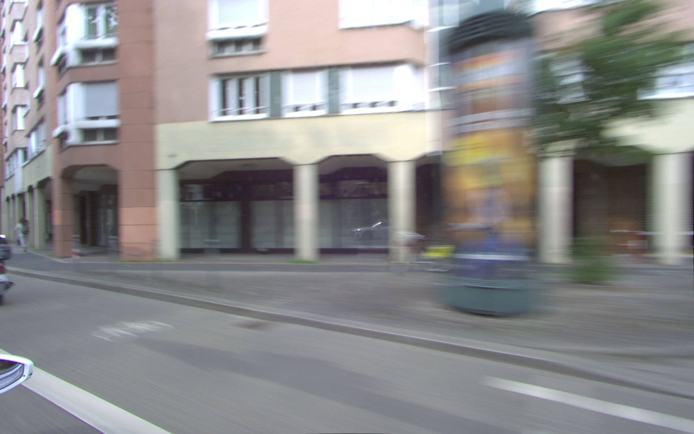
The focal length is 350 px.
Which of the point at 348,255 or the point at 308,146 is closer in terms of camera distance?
the point at 308,146

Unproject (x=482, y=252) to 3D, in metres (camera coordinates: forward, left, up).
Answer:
(5.40, -2.06, -0.42)

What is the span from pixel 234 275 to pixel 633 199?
1367 centimetres

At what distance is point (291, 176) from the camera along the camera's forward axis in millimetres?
14613

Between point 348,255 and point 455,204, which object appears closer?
point 455,204

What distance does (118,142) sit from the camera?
12.6m

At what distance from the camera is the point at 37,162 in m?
18.5

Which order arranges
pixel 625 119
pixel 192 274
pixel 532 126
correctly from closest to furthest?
pixel 532 126 → pixel 625 119 → pixel 192 274

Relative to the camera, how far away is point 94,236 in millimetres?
20985

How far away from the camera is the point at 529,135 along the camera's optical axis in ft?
17.4

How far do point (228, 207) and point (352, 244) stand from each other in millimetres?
5546

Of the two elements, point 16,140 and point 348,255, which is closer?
point 348,255

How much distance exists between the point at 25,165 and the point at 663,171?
30782 mm

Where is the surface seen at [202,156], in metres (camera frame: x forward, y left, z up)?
(12.23, 4.98, 2.23)

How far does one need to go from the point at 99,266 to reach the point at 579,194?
54.7 ft

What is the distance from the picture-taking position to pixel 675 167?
1021cm

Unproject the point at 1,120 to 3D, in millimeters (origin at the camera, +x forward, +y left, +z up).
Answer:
(28465, 27719, 7899)

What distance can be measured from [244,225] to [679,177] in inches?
579

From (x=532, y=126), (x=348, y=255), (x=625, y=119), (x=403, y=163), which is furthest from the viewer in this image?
(x=348, y=255)

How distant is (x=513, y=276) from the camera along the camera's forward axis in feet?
15.6

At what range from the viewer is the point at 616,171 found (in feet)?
41.5

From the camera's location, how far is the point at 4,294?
250 inches

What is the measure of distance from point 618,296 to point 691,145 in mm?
6823
